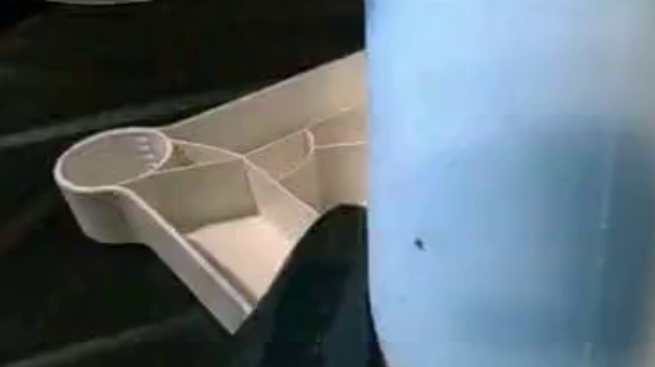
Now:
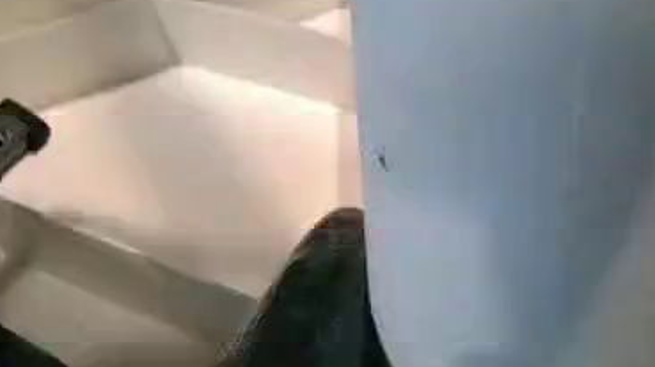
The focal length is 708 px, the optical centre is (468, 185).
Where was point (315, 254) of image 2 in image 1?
on the gripper
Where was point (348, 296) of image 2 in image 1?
on the gripper
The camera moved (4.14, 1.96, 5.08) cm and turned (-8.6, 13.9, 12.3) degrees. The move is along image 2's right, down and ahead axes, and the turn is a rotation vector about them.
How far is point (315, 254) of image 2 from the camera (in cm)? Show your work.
Same point in image 1: it moves with the camera, so can't triangulate
Depth by eye ~ 7.7 cm
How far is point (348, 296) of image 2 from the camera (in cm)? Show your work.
Same point in image 1: it moves with the camera, so can't triangulate
Depth by eye ~ 7.2 cm
